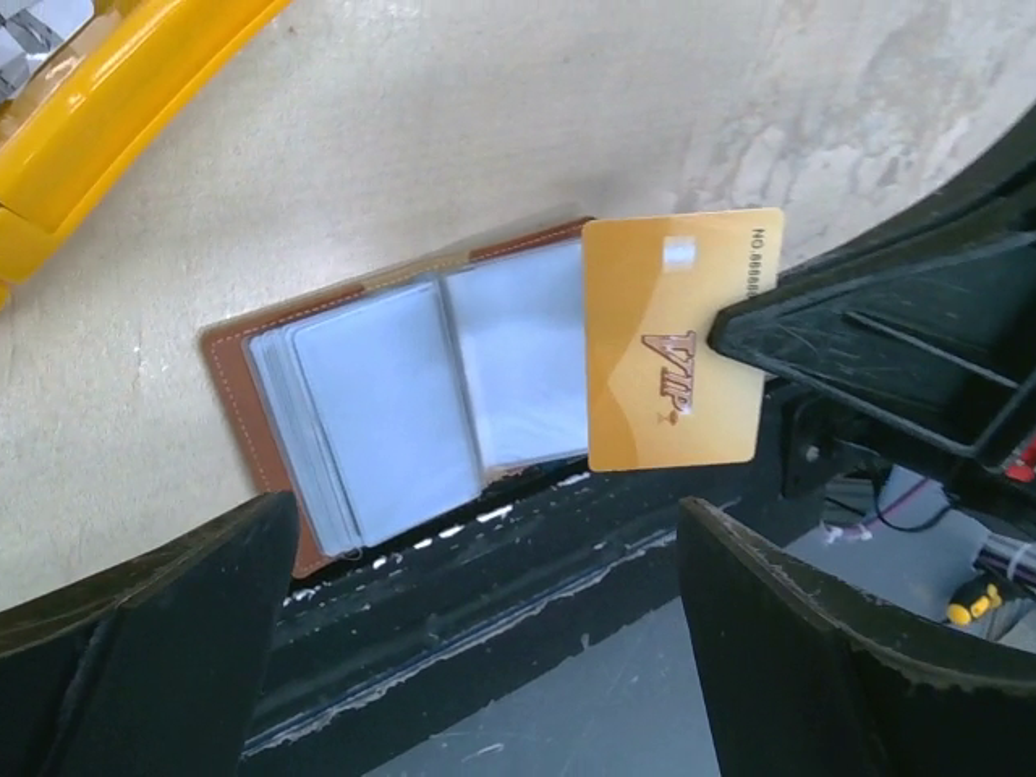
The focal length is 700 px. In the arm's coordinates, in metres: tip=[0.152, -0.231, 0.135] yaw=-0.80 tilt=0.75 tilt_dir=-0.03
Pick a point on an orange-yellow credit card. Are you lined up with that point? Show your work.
Orange-yellow credit card: at (674, 266)
Where the gripper would land, going straight down: (306, 367)
Offset right in the image ≈ 0.073 m
Offset up in the image ≈ 0.042 m
Image right, in the arm's axes = (cos(yaw), sin(yaw)) = (cos(-0.80), sin(-0.80)) = (0.697, -0.717)
Image up, in the arm's axes = (-sin(yaw), cos(yaw)) = (0.717, 0.697)
Move = offset right × image right + offset up × image up = 0.073 × (0.697, -0.717) + 0.042 × (0.717, 0.697) = (0.081, -0.023) m
Goal = tip + move = (0.152, -0.231) + (0.081, -0.023) = (0.233, -0.254) m
Distance to move = √(0.081² + (-0.023)²) = 0.084 m
Lined up (within 0.02 m)? 0.084 ≥ 0.02, so no
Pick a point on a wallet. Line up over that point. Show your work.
Wallet: at (284, 339)
Where the gripper would land, going straight down: (306, 367)
Offset right in the image ≈ -0.007 m
Offset up in the image ≈ 0.011 m
Image right, in the arm's axes = (cos(yaw), sin(yaw)) = (cos(-0.80), sin(-0.80)) = (0.697, -0.717)
Image up, in the arm's axes = (-sin(yaw), cos(yaw)) = (0.717, 0.697)
Move = offset right × image right + offset up × image up = -0.007 × (0.697, -0.717) + 0.011 × (0.717, 0.697) = (0.003, 0.013) m
Goal = tip + move = (0.152, -0.231) + (0.003, 0.013) = (0.155, -0.218) m
Distance to move = √(0.003² + 0.013²) = 0.013 m
Lined up to begin with (within 0.02 m)? 0.013 < 0.02, so yes
